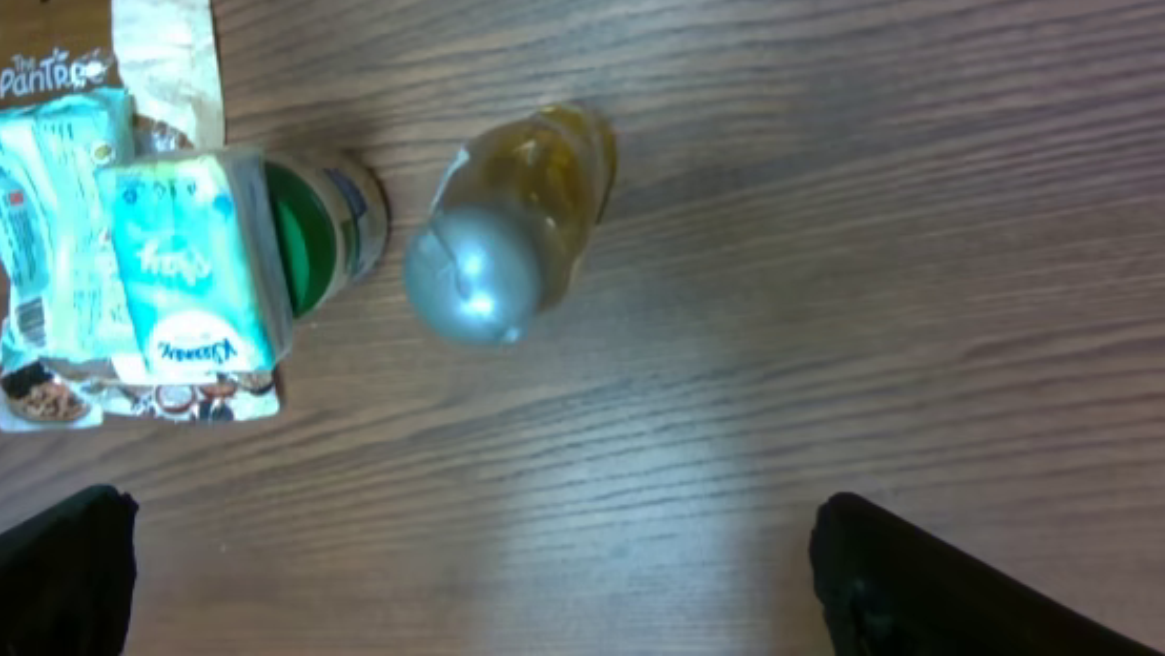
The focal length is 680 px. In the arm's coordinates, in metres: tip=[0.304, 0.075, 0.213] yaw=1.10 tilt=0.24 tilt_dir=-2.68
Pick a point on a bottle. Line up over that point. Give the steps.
Bottle: pixel (497, 249)
Going straight down, the gripper lands at: (589, 215)
Gap right in the picture ≈ -0.010 m
Gap up in the picture ≈ 0.025 m (measured parallel to the ground, though from here the point appears below the landing spot)
Picture right, in the arm's axes = (cos(yaw), sin(yaw)) = (cos(1.10), sin(1.10)) = (0.454, 0.891)
Picture up, in the arm's axes = (-sin(yaw), cos(yaw)) = (-0.891, 0.454)
Move = gap right * picture right + gap up * picture up = -0.010 * (0.454, 0.891) + 0.025 * (-0.891, 0.454) = (-0.027, 0.002) m
New position = tip + move = (0.304, 0.075) + (-0.027, 0.002) = (0.277, 0.077) m
Length of the move = sqrt((-0.027)^2 + 0.002^2) = 0.027 m
Lined up before moving (within 0.02 m)? 0.027 >= 0.02, so no
